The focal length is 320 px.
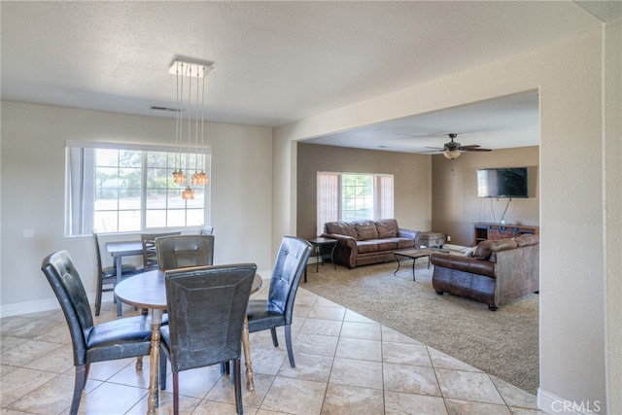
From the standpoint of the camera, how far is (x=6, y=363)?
2811mm

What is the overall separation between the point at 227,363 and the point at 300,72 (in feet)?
8.73

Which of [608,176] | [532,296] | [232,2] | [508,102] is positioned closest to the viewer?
[608,176]

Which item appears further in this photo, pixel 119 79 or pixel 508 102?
pixel 508 102

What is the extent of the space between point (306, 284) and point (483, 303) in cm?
258

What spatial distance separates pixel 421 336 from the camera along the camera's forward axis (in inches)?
134

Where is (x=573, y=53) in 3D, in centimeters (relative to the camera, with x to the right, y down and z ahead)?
(177, -104, 219)

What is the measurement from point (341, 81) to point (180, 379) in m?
3.02

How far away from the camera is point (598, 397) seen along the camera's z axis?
2068mm

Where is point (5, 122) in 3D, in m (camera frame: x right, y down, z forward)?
(-3.72, -1.03, 3.95)

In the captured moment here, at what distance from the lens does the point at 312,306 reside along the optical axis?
4289mm

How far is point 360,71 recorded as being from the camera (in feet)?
9.65

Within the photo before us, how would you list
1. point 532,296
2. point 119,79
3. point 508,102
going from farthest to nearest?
point 532,296 > point 508,102 > point 119,79

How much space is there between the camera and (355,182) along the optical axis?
7.95m

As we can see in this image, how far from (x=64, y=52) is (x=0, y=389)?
2627 mm

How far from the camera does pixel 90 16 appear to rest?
6.67 ft

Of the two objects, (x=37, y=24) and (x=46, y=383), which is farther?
(x=46, y=383)

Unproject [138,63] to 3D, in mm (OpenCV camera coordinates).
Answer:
(-1483, -1236, 2787)

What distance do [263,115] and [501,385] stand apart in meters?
4.09

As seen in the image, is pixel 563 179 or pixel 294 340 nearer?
pixel 563 179

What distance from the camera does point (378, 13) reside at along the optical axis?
6.54 feet

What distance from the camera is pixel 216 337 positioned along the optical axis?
2.10 meters

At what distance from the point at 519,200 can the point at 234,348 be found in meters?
7.58
